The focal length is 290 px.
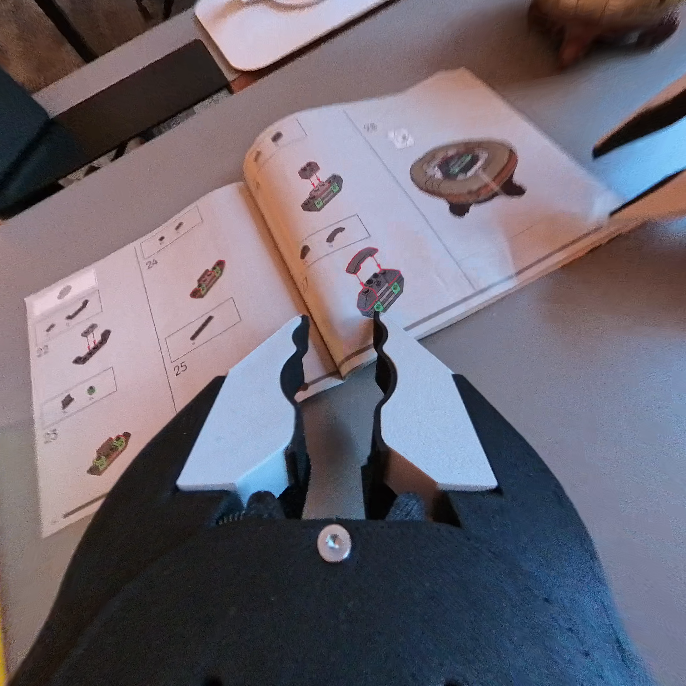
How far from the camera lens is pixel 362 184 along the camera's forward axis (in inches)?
7.59

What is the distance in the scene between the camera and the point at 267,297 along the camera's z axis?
184 mm

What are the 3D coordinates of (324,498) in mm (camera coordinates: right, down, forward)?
(-9, 79, 146)

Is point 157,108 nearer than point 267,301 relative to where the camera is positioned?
No

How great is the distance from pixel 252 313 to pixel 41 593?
7.47 inches

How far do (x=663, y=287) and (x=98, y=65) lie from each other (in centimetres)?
54.5

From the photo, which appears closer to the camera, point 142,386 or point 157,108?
point 142,386

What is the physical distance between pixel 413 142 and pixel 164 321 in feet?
0.708

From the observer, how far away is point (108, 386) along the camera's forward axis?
0.616 feet

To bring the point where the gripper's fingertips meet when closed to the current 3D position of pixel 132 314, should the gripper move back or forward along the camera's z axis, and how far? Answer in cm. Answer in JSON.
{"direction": "forward", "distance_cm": 4.9}

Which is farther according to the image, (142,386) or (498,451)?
(142,386)

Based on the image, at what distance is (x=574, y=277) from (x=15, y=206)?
458 mm

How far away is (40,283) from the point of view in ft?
0.747

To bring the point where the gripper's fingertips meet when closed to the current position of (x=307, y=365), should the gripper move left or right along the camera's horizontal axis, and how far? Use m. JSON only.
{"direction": "left", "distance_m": 0.020}

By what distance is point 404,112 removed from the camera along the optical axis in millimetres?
219

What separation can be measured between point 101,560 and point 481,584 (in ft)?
0.215

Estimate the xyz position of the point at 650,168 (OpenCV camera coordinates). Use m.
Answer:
(0.183, -0.104, 0.171)

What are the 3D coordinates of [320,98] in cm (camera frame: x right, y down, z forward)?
(-1.9, -20.4, 24.1)

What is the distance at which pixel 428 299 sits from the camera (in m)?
0.166

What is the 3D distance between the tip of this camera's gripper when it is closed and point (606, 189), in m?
0.177

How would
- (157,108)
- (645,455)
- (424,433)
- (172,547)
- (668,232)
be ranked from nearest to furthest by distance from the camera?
1. (172,547)
2. (424,433)
3. (645,455)
4. (668,232)
5. (157,108)

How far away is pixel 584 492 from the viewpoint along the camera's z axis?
128 millimetres

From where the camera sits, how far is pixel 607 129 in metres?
0.185

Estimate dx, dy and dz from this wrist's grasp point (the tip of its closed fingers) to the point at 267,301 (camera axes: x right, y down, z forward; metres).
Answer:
(-0.048, -0.012, 0.030)

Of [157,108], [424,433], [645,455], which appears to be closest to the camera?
[424,433]

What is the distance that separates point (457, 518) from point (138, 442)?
0.187 m

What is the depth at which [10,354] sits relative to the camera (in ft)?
0.692
